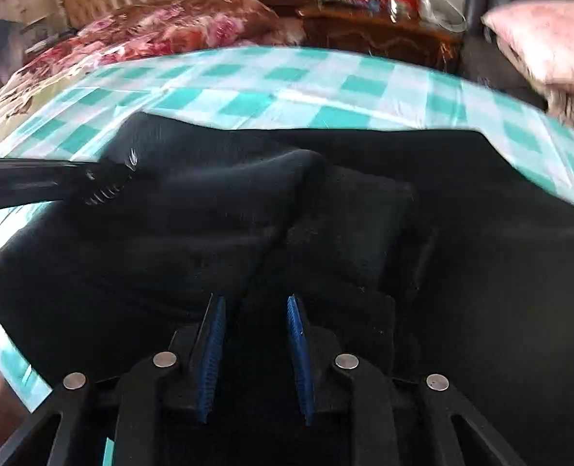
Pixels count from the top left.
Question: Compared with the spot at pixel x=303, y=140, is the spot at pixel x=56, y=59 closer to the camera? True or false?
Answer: False.

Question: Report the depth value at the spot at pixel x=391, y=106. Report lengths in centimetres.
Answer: 31.7 cm.

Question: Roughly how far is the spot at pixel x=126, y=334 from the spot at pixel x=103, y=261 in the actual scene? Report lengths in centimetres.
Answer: 5.1 cm.

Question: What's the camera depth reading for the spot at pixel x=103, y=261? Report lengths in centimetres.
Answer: 15.4 cm.

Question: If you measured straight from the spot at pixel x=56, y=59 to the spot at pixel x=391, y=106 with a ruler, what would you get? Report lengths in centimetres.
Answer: 145.7 cm.

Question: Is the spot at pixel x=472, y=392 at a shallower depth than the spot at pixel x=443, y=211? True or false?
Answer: True.

